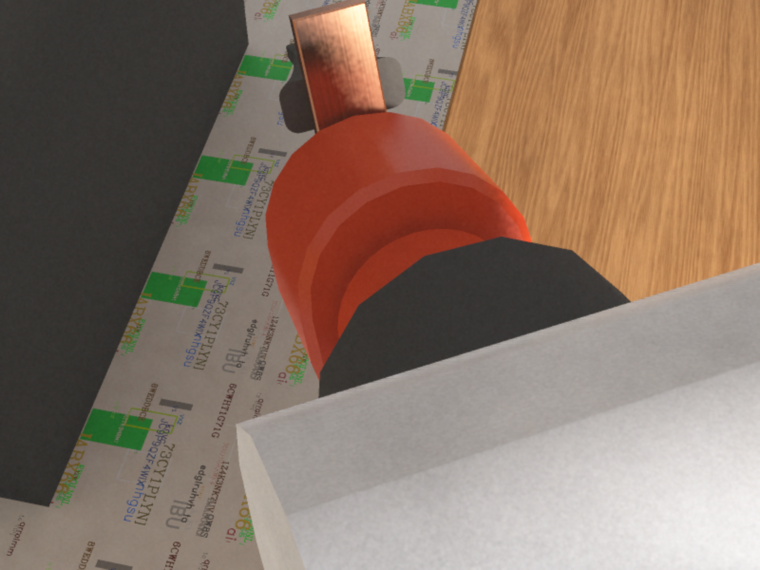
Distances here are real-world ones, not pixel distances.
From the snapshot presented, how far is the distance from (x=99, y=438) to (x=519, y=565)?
1.191 metres

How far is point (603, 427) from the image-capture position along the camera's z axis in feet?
0.569

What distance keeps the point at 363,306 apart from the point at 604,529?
9.5cm

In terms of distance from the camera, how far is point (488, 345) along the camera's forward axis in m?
0.216

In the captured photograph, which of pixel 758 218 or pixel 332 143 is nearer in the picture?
pixel 332 143

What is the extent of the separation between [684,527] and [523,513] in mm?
21

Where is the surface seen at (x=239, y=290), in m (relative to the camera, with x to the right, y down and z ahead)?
(-0.158, 0.006, 1.426)

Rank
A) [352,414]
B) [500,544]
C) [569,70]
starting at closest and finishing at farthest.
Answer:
1. [500,544]
2. [352,414]
3. [569,70]

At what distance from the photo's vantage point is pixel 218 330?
139.1cm

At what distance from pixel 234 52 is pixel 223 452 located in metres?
0.574

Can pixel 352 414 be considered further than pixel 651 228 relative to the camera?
No

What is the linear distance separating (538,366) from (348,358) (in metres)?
0.064

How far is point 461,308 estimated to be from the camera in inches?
9.00

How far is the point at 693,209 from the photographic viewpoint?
606 millimetres

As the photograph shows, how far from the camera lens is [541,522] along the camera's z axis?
6.47 inches

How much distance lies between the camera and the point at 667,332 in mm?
191

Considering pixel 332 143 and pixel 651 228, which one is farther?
pixel 651 228

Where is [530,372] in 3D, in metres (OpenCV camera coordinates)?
(0.022, 0.013, 0.187)

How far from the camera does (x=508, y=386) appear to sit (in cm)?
18.5

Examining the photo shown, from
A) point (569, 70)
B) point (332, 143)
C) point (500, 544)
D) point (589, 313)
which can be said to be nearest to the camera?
point (500, 544)

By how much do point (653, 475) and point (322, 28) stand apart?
0.180 m

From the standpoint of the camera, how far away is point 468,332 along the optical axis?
0.222 m

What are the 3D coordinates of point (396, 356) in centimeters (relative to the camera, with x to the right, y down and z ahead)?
(0.3, 1.3, 22.9)
